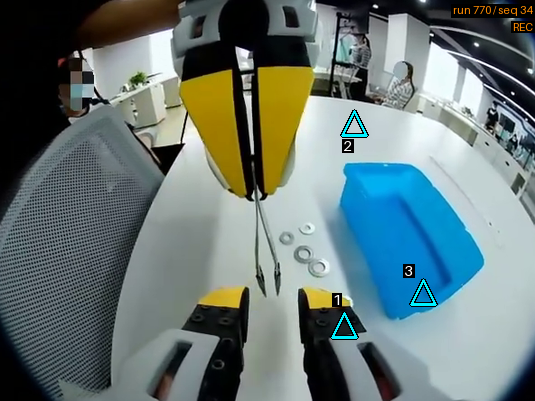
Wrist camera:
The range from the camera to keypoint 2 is 44.9 centimeters.
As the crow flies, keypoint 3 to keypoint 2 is 44.9 centimeters.
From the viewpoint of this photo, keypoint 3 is 12.7 centimeters away.
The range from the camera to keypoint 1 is 6.4 centimeters.
